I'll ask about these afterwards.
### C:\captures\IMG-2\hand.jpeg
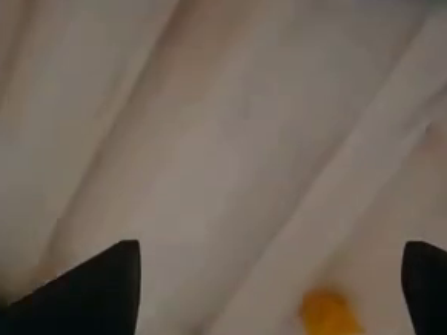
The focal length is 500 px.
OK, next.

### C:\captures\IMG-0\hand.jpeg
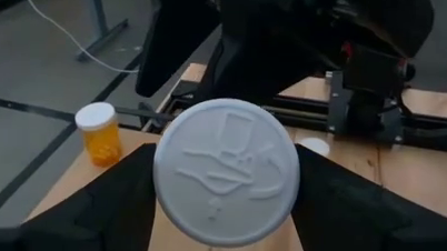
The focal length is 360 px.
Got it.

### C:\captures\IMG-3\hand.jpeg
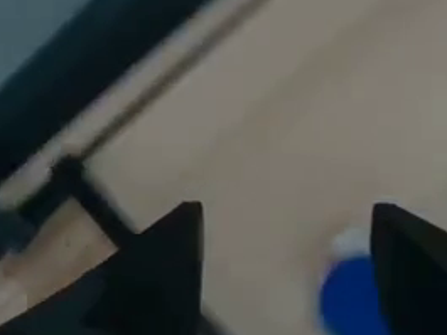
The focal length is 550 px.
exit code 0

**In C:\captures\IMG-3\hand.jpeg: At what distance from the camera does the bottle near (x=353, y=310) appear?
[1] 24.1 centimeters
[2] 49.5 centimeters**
1

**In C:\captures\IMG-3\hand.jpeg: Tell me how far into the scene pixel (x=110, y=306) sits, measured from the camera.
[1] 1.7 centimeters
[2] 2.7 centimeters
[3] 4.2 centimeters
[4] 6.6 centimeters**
4

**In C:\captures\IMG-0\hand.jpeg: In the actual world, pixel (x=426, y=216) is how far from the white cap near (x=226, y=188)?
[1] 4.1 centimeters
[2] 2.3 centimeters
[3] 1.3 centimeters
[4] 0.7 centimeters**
1

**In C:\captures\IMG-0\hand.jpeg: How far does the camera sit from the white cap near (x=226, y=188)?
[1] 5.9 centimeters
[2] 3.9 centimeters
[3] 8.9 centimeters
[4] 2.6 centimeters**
3

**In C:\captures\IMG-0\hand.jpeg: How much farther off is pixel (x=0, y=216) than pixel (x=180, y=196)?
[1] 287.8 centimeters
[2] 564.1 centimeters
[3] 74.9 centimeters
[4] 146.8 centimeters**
4

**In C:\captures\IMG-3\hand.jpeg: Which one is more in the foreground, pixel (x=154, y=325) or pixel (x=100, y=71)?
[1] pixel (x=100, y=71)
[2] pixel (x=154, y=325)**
2

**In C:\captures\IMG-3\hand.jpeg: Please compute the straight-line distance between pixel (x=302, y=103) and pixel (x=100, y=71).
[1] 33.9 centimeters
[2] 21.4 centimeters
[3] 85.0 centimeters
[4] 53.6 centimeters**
2

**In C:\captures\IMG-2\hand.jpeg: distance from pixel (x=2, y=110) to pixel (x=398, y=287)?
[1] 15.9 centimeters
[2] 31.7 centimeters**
2

